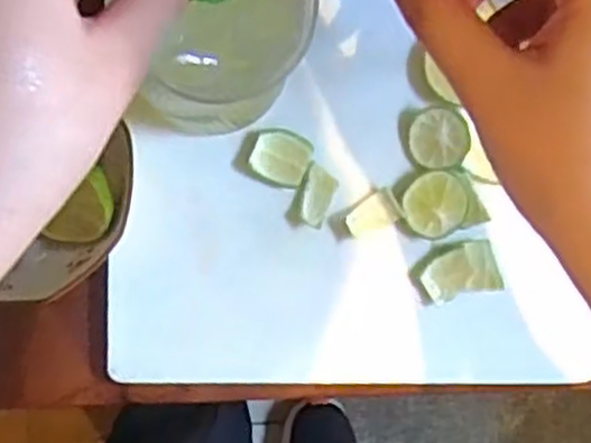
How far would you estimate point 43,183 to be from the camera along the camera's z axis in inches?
7.52

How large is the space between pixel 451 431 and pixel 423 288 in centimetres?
85.2

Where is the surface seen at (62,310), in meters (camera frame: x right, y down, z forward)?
(-0.119, 0.045, 0.422)

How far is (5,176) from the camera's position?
0.605 feet

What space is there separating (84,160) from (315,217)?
23.2 centimetres

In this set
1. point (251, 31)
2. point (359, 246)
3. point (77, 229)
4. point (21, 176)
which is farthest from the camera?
point (359, 246)

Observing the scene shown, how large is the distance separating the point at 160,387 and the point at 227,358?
3.7cm

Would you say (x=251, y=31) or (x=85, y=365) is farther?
(x=85, y=365)

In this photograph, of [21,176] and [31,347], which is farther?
[31,347]

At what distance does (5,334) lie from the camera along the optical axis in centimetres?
41.4

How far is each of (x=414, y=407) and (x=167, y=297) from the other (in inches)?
33.82

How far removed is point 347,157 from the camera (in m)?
0.430

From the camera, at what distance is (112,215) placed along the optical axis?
0.393 m

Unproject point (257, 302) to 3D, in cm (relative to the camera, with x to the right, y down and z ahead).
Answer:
(-2.0, 4.2, 43.8)

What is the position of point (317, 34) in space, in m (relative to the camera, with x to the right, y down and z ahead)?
(0.011, -0.093, 0.420)

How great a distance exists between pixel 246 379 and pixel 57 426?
0.802 metres

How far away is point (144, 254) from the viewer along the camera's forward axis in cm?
42.3

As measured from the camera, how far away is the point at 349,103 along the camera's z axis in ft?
1.414

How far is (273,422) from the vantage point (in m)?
1.177

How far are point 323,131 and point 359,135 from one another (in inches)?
0.75

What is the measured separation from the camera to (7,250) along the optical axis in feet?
0.620

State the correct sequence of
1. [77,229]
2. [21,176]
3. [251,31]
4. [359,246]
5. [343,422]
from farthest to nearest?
[343,422] > [359,246] > [77,229] > [251,31] > [21,176]

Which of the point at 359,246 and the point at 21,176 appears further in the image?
the point at 359,246
